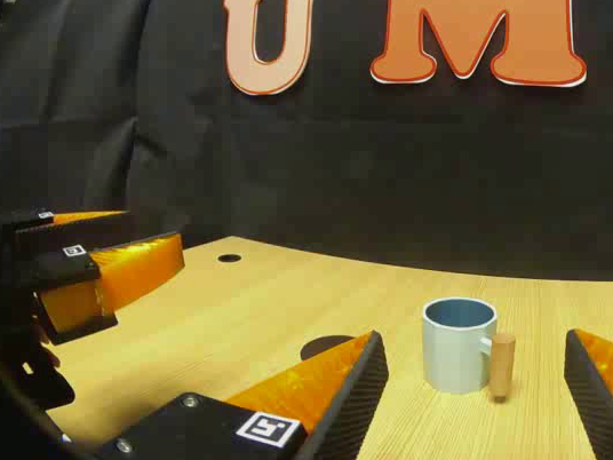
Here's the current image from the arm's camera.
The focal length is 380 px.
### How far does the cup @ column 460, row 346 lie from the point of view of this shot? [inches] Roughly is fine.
12

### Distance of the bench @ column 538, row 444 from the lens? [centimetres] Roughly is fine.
23

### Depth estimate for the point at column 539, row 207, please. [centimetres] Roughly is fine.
53

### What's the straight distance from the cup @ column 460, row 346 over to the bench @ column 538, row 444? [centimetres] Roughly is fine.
14

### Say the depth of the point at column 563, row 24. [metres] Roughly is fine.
0.37

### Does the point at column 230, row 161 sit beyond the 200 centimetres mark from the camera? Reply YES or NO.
NO

